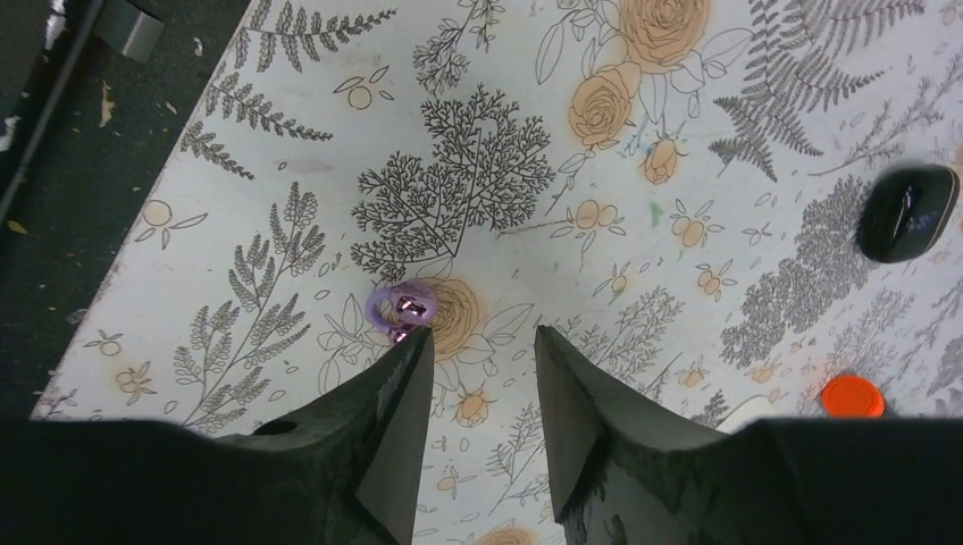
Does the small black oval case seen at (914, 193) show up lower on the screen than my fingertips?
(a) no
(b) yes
a
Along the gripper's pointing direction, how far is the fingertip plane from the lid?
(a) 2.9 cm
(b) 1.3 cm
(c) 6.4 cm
c
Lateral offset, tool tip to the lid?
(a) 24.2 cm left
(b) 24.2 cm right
b
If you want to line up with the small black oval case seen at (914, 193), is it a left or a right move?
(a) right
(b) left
a
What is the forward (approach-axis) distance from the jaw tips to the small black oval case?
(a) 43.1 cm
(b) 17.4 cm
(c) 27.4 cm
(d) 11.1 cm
d
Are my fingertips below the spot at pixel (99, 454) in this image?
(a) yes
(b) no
b
